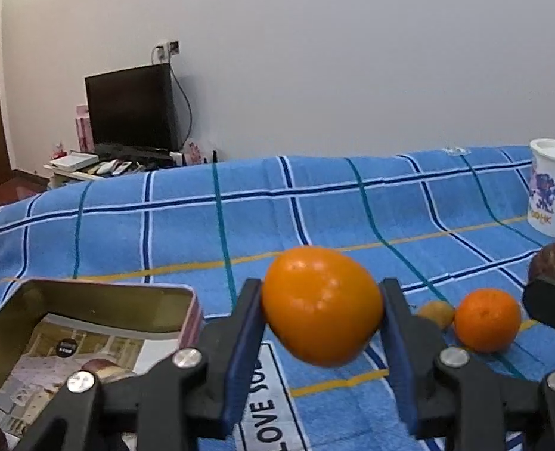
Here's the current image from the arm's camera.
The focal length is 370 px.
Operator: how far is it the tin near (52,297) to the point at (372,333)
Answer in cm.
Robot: The actual distance between the tin near (52,297) and the point at (372,333) is close to 25.0 cm.
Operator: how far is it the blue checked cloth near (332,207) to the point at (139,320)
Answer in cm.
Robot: The actual distance between the blue checked cloth near (332,207) and the point at (139,320) is close to 22.9 cm.
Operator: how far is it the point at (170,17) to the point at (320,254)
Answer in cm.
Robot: The actual distance between the point at (170,17) and the point at (320,254) is close to 193.6 cm.
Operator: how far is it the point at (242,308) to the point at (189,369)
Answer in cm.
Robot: The actual distance between the point at (242,308) and the point at (189,369) is close to 2.9 cm.
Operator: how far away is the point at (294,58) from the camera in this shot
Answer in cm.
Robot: The camera is separated from the point at (294,58) by 138.7 cm.
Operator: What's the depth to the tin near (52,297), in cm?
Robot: Seen from the camera, the tin near (52,297) lies at a depth of 24.3 cm.
